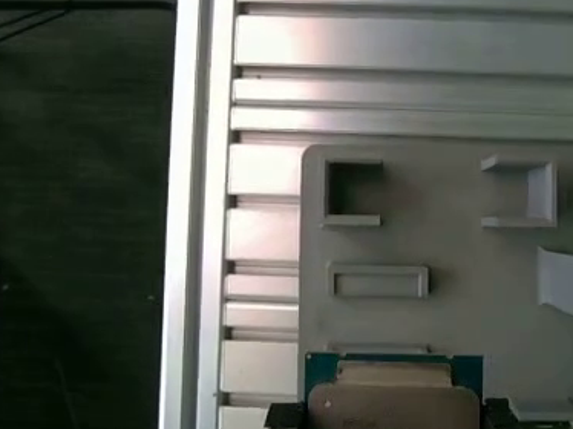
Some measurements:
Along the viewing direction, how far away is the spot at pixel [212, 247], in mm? The range from the camera to the spot at pixel [212, 247] is 380 mm.
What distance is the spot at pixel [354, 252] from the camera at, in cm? From where the picture was taken, the spot at pixel [354, 252] is about 36.1 cm away.
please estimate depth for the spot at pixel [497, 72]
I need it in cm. Relative to the camera, the spot at pixel [497, 72] sits at a depth of 35.7 cm.
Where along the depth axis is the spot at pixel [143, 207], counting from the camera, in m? From where the picture was taken, the spot at pixel [143, 207] is about 1.274 m away.
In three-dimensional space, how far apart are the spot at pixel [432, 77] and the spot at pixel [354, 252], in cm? The vector from the spot at pixel [432, 77] to the spot at pixel [354, 252] has a length of 11.7 cm.
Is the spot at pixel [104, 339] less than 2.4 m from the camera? Yes
